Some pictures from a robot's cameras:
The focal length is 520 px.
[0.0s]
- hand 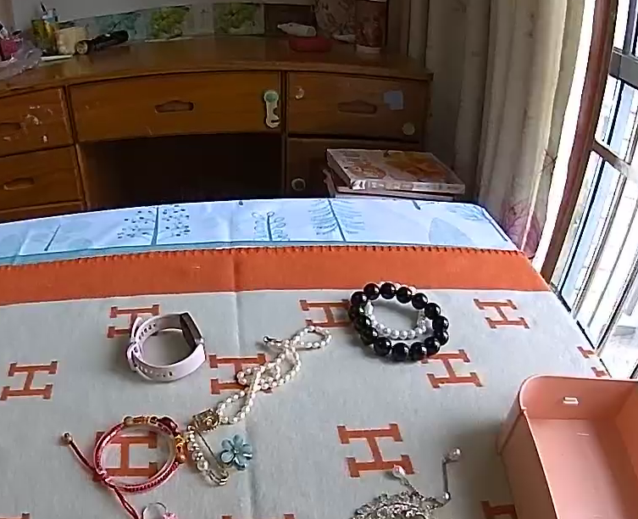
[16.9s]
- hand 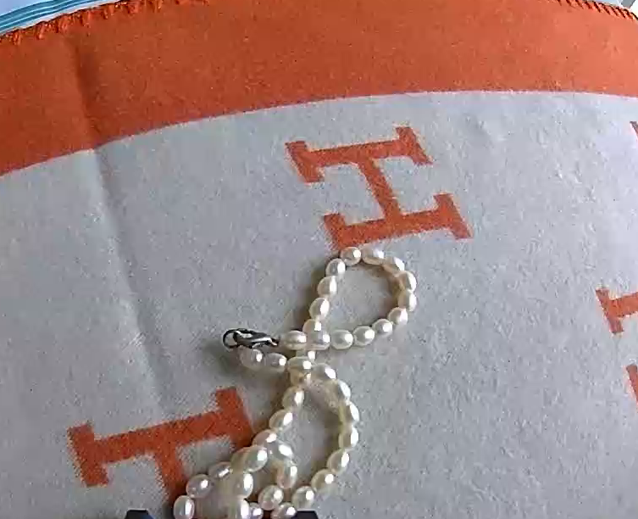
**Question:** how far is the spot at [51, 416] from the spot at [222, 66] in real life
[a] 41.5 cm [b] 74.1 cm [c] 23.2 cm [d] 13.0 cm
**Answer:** d

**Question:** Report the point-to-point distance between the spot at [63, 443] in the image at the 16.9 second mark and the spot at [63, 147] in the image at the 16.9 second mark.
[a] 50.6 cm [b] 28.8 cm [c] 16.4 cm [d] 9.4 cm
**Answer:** d

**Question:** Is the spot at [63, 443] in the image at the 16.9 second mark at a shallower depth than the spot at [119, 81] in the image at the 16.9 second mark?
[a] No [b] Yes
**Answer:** b

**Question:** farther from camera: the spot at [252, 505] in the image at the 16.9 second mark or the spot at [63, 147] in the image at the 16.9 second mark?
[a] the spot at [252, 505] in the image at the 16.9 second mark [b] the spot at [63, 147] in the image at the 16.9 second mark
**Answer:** b

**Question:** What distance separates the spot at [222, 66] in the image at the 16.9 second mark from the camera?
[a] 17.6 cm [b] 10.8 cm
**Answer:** a

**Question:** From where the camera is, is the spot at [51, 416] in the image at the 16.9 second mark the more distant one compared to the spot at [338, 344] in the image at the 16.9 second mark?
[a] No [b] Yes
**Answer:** a

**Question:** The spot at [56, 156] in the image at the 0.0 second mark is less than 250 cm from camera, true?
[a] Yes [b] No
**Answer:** a

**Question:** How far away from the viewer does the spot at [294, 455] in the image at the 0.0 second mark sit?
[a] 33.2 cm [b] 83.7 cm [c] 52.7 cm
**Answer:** a

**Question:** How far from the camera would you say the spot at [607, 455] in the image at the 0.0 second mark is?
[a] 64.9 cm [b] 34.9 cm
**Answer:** b

